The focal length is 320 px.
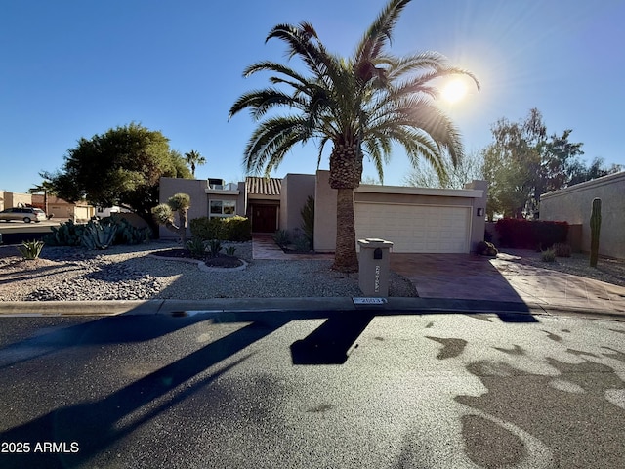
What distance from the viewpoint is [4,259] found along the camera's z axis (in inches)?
365

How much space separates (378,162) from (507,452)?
11.2 metres

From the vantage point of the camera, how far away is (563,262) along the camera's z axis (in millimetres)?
14398

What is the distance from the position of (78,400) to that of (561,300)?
954 centimetres

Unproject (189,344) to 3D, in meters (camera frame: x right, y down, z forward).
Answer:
(-1.75, 1.57, 4.63)

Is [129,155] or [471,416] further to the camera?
[129,155]

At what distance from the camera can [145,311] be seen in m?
6.12

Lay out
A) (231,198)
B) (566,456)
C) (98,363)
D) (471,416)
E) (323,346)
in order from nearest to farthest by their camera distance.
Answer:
(566,456) → (471,416) → (98,363) → (323,346) → (231,198)

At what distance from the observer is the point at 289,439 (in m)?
2.75

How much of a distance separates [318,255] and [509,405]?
990cm

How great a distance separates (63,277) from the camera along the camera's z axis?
8102 mm

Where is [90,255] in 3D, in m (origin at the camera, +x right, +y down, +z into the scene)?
(-7.67, 0.72, 11.18)

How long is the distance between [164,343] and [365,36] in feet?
27.6

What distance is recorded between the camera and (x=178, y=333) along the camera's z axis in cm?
503

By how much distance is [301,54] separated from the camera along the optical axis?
8484 millimetres

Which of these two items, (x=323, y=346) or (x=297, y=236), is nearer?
(x=323, y=346)

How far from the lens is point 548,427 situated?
3047 millimetres

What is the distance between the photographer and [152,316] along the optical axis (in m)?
5.89

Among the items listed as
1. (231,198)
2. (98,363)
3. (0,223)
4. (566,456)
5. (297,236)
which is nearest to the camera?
(566,456)

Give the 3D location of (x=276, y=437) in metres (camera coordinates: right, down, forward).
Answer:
(-0.30, 1.73, 2.77)

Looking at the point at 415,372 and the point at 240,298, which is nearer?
the point at 415,372

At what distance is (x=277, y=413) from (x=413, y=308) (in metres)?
4.55

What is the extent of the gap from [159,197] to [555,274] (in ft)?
64.6
